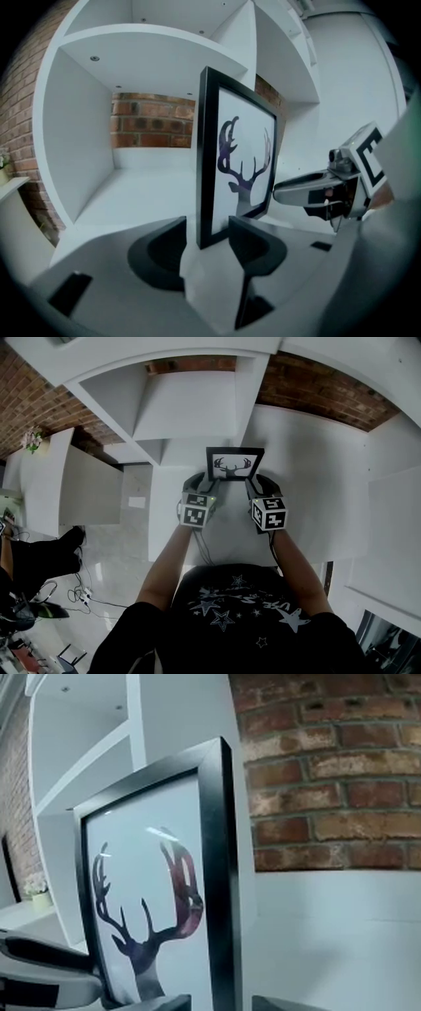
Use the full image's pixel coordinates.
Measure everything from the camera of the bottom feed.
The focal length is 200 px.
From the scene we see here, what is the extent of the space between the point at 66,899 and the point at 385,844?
0.58 m

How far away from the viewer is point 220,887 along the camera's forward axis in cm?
9.8

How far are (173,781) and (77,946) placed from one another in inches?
13.26

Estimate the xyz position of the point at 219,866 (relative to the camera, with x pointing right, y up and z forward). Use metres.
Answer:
(0.005, -0.012, 0.099)

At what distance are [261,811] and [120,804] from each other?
1.062ft

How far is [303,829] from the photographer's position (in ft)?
1.24

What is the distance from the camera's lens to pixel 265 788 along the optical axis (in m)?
0.41

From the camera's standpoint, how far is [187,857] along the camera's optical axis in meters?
0.11

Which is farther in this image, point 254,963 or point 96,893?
point 254,963

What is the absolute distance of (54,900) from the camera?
0.28 metres

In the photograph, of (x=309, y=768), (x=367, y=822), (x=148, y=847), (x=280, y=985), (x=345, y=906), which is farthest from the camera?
(x=309, y=768)

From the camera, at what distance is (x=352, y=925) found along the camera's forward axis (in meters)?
0.24

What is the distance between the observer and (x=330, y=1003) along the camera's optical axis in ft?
0.37

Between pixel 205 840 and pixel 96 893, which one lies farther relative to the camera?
pixel 96 893

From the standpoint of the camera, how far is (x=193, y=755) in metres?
0.11

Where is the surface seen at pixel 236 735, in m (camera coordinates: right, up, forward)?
(0.041, 0.180, 0.328)
